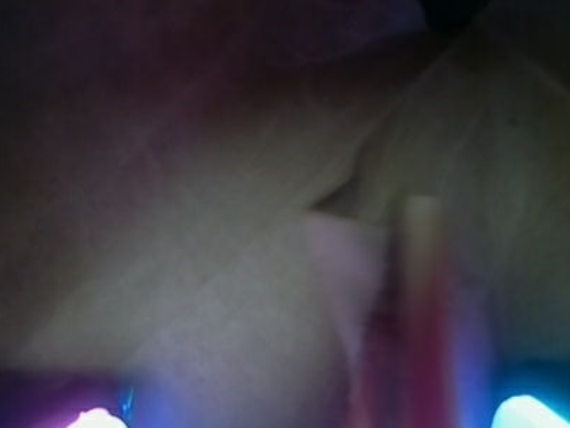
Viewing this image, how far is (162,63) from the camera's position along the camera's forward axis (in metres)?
0.07

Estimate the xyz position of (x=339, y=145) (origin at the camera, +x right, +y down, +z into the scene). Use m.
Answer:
(0.008, -0.010, 0.069)

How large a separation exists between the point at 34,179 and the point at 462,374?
0.06 m

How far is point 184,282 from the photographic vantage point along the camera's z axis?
6.7 cm

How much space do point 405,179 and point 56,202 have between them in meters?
0.05

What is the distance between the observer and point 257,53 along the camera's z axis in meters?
0.07

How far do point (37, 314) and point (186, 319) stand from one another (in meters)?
0.02

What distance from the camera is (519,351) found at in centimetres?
6.3

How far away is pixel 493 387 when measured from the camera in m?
0.06

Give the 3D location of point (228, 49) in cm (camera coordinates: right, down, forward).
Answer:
(-0.8, -2.4, 6.8)

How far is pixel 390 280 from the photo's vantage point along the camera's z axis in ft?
0.22

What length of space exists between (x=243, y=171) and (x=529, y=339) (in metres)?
0.05

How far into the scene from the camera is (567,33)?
65mm

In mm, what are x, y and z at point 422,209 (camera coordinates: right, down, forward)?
(20, -1, 67)

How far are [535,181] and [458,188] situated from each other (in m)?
0.01

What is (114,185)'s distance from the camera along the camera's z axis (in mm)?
66

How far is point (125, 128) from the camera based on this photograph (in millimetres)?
66
